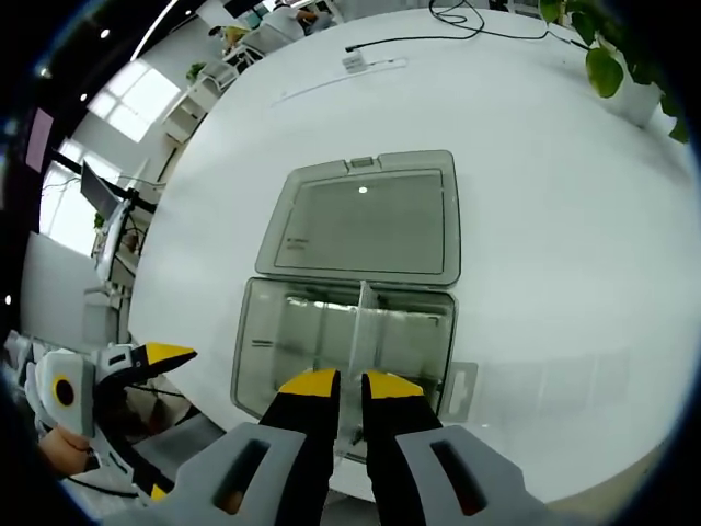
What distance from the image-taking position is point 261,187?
0.967 ft

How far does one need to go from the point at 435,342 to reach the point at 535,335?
82mm

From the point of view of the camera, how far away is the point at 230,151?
1.265 feet

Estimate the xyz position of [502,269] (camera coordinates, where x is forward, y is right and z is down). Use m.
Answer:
(0.154, 0.118, 0.001)

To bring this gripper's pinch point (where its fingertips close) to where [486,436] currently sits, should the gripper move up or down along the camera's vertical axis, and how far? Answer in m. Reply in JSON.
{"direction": "down", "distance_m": 0.067}

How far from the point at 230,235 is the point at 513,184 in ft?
1.128

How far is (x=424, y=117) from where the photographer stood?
8.80 inches

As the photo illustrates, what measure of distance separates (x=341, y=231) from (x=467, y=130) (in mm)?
180

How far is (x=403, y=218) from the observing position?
0.564ft

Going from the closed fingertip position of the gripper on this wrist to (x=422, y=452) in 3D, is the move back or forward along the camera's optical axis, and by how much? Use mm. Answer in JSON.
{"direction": "back", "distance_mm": 78}

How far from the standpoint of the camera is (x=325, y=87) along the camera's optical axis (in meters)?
0.328

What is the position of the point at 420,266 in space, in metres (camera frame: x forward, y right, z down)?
(0.149, 0.045, -0.001)

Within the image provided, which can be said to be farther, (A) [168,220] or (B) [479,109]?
(A) [168,220]

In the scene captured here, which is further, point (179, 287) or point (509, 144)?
point (179, 287)

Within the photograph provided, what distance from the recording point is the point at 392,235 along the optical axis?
0.558 ft

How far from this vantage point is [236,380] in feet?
0.536

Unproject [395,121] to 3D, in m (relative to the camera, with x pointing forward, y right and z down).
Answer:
(0.237, 0.054, -0.178)

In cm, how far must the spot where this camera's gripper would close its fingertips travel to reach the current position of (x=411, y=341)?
5.7

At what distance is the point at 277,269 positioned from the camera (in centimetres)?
19.2

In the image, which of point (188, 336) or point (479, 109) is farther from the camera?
point (188, 336)

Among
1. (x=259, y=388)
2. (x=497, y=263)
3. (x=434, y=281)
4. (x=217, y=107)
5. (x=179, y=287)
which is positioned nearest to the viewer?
(x=434, y=281)

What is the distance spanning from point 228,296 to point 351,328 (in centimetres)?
17.1

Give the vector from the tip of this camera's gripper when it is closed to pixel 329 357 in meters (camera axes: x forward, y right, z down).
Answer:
(0.061, -0.023, 0.015)

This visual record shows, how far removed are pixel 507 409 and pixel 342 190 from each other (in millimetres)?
233

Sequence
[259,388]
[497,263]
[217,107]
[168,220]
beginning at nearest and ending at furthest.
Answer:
1. [497,263]
2. [259,388]
3. [168,220]
4. [217,107]

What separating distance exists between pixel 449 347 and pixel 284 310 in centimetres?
15.8

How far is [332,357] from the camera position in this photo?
0.185 m
